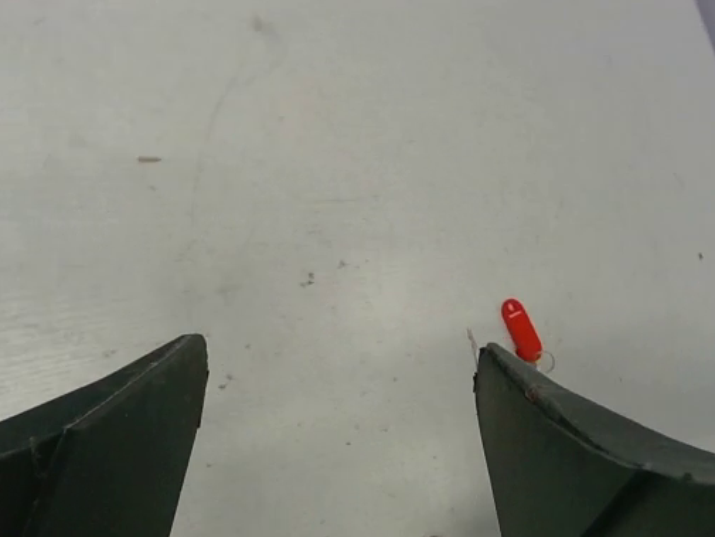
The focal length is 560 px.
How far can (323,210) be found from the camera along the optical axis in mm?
358

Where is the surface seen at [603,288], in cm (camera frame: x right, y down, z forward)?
(20.9, 1.7, 47.0)

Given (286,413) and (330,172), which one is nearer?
(286,413)

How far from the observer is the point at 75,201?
11.33 inches

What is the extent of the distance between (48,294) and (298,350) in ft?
0.436

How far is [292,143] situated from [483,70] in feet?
0.676

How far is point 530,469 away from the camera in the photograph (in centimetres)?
10.0

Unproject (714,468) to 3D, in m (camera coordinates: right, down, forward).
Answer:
(0.045, 0.025, 0.069)

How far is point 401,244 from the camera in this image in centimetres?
38.0

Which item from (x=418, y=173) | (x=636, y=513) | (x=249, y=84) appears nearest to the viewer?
(x=636, y=513)

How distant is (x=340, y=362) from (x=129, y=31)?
0.231m

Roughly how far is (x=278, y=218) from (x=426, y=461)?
0.176m

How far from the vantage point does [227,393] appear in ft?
0.975

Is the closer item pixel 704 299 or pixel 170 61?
pixel 170 61

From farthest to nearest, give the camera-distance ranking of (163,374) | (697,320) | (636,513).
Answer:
(697,320) → (163,374) → (636,513)

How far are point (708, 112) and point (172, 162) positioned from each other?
626mm

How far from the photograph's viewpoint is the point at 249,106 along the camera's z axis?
0.353 m

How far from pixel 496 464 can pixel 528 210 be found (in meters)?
0.357

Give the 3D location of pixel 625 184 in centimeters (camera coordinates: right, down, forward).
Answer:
(25.4, -7.9, 52.8)

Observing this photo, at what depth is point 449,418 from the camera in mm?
359

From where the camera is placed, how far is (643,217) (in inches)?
20.77

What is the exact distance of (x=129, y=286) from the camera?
0.946 feet

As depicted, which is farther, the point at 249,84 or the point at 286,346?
the point at 249,84
